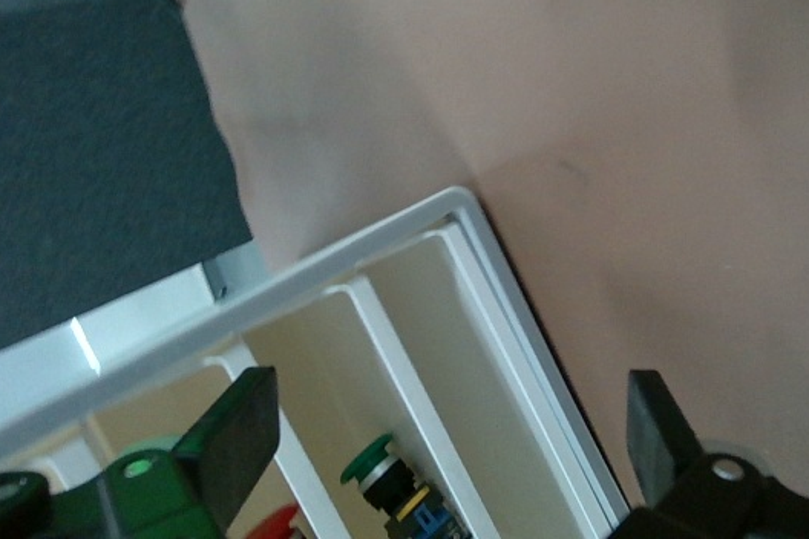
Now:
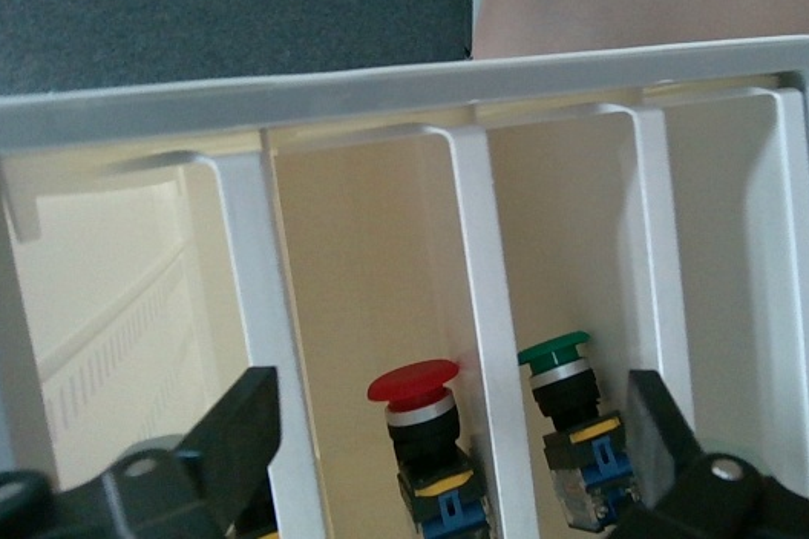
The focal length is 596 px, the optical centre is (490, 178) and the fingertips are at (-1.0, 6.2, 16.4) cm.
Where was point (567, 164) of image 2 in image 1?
[328, 321]
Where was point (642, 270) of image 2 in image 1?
[395, 384]
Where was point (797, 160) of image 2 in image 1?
[472, 268]
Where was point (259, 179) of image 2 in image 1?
[88, 455]
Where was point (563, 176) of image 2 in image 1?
[329, 330]
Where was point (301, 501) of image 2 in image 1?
out of view
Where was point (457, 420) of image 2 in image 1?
out of view
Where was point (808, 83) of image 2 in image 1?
[460, 216]
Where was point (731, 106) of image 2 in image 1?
[414, 251]
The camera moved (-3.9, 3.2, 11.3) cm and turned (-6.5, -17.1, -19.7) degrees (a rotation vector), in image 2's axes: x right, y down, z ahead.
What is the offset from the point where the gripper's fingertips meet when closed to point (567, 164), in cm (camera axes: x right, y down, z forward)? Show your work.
Same point in image 1: (328, 321)
Lens distortion: small
Corrected for the turn = (328, 321) rotated by (6.5, 17.1, 19.7) degrees = (483, 218)
Parallax in x = 483 - 567 = -84 px
Pixels from centre = 483 - 490 = -7 px
Depth = (focal length · move right - pixels from centre · move ahead) / parallax = (596 · (-3.9) - (-7) · 11.3) / (-84) = (-2324.4 - (-79.1)) / (-84) = -2245.3 / (-84) = 26.7 cm
Right of the camera = (x - centre x) · depth / focal length = (567 - 490) · 26.7 / 596 = 3.4 cm
Down from the camera = (y - centre y) · depth / focal length = (164 - 178) · 26.7 / 596 = -0.6 cm
From the fingertips = (right, down, depth) - fingertips = (3.4, -0.6, 26.7) - (-1.0, 6.2, 16.4) = (4.4, -6.8, 10.3) cm
If I closed now, would that point be between the fingertips? no
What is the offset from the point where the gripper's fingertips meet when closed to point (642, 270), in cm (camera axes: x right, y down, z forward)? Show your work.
Same point in image 1: (395, 384)
Lens distortion: small
Corrected for the turn = (395, 384) rotated by (6.5, 17.1, 19.7) degrees = (521, 297)
Parallax in x = 521 - 642 = -121 px
Pixels from centre = 521 - 490 = 31 px
Depth = (focal length · move right - pixels from centre · move ahead) / parallax = (596 · (-3.9) - 31 · 11.3) / (-121) = (-2324.4 - 350.3) / (-121) = -2674.7 / (-121) = 22.1 cm
Right of the camera = (x - centre x) · depth / focal length = (642 - 490) · 22.1 / 596 = 5.6 cm
Down from the camera = (y - centre y) · depth / focal length = (270 - 178) · 22.1 / 596 = 3.4 cm
From the fingertips = (right, down, depth) - fingertips = (5.6, 3.4, 22.1) - (-1.0, 6.2, 16.4) = (6.6, -2.8, 5.7) cm
If I closed now, would that point be between the fingertips? no
